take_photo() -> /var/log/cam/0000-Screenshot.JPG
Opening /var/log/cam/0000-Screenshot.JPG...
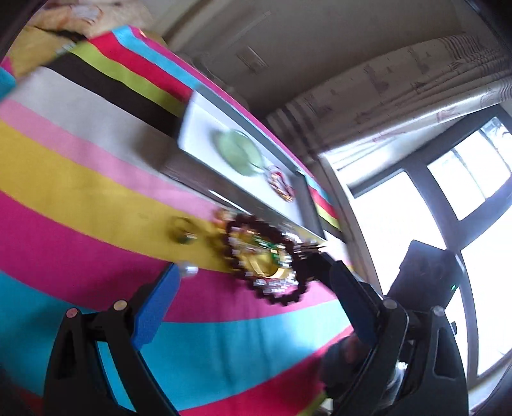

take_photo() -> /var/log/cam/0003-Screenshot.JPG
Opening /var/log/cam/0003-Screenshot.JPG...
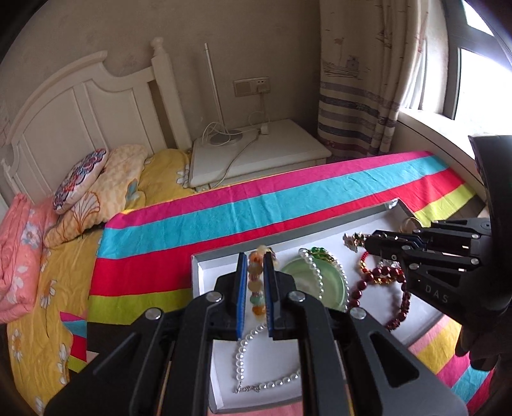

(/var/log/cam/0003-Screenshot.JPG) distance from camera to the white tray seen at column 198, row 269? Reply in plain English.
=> 8.3 inches from the camera.
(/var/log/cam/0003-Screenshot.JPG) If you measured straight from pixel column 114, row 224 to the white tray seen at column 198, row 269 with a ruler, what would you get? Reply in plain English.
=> roughly 8.6 inches
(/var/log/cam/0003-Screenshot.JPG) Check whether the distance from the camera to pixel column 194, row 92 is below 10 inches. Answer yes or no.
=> no
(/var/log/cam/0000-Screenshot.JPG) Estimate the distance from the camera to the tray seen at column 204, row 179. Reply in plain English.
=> Around 6.8 inches.
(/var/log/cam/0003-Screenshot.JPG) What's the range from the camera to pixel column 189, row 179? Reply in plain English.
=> 25.9 inches from the camera.
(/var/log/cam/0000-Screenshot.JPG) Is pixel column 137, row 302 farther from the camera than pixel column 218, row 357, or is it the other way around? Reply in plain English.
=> It would be pixel column 218, row 357.
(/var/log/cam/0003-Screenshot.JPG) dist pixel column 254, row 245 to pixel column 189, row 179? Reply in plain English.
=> It's about 20.3 inches.
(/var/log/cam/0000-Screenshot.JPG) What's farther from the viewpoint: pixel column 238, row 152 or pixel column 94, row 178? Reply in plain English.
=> Farther: pixel column 238, row 152
